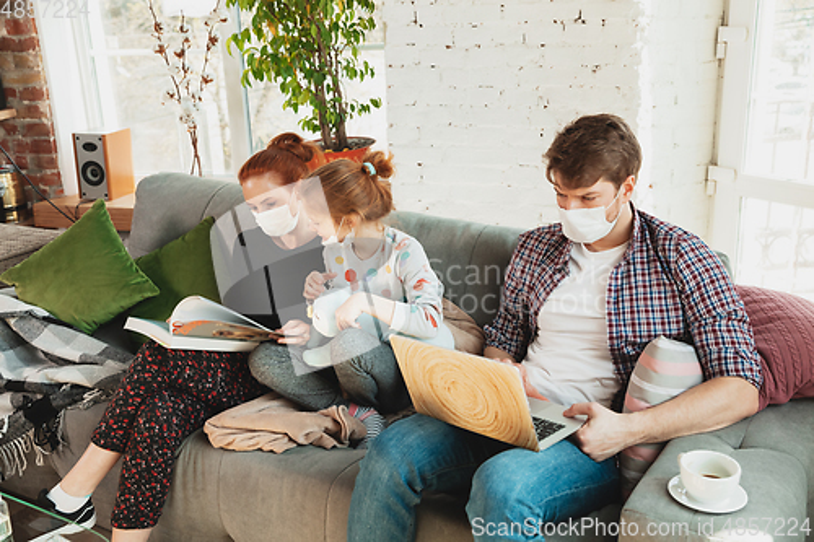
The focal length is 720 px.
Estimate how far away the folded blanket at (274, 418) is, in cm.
161.0
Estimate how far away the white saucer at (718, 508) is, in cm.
106.2
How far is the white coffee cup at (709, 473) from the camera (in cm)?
107.1
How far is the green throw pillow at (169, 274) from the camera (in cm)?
216.0
